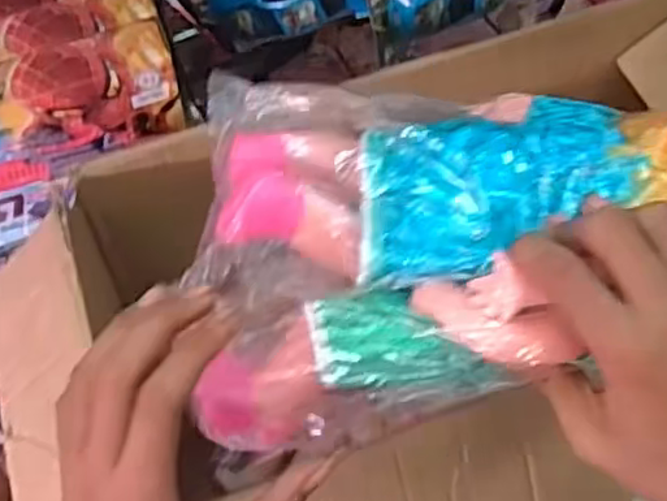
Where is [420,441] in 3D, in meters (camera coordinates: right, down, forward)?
(0.058, 0.131, 0.571)

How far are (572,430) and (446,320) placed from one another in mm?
79

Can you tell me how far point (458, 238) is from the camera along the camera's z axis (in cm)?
40.9

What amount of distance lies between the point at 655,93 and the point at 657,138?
15.92 inches

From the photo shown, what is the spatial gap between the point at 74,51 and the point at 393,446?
1.333 ft

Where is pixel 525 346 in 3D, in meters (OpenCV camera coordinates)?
(0.089, 0.044, 0.389)

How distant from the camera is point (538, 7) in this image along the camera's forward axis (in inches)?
45.35

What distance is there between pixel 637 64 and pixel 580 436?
512 mm

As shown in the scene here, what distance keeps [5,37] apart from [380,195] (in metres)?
0.41

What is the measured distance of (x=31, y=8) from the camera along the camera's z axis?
67.3 centimetres

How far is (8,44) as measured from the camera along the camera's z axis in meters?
0.65

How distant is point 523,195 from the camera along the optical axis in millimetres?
416

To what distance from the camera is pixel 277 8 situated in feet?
2.39

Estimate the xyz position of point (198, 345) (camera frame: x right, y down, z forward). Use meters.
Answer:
(-0.058, 0.040, 0.342)

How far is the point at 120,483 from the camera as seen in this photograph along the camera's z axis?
0.34 meters

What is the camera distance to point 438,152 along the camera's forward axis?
430mm

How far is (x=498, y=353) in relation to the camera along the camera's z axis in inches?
15.37
